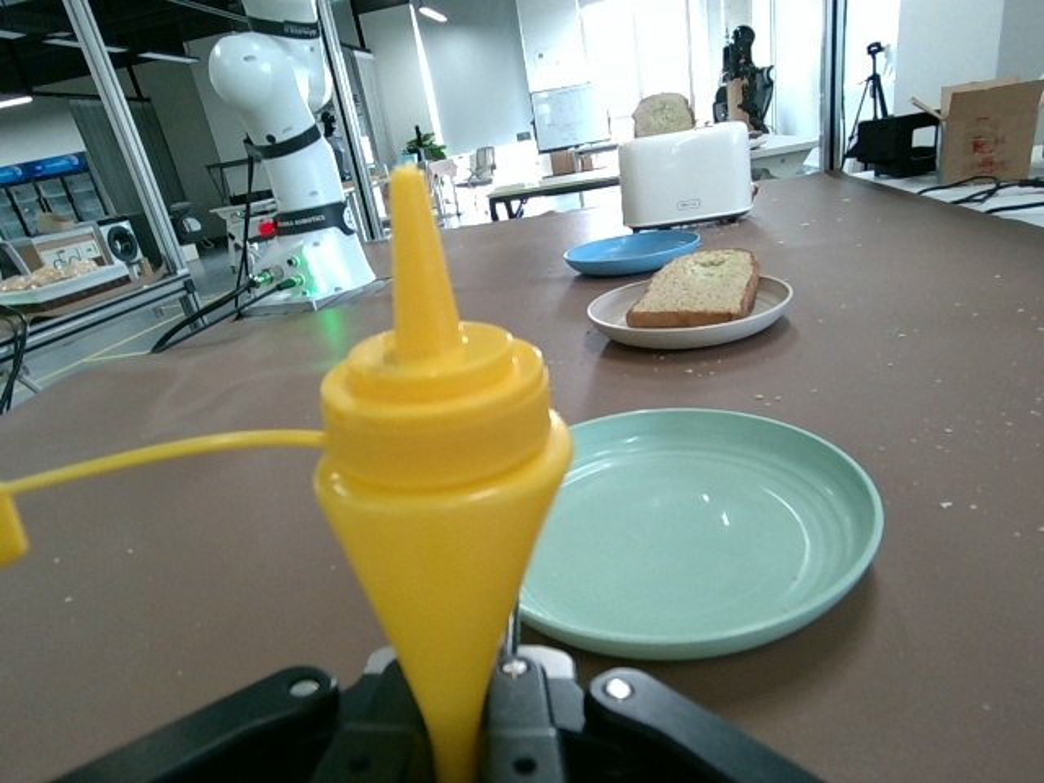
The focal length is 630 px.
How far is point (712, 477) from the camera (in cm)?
35.9
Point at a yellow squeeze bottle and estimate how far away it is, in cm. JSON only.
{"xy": [447, 455], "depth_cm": 8.4}
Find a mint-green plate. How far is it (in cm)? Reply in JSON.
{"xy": [705, 530], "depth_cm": 31.6}
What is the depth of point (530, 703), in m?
0.11
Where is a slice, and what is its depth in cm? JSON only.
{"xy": [708, 286], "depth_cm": 64.2}
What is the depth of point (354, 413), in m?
0.09
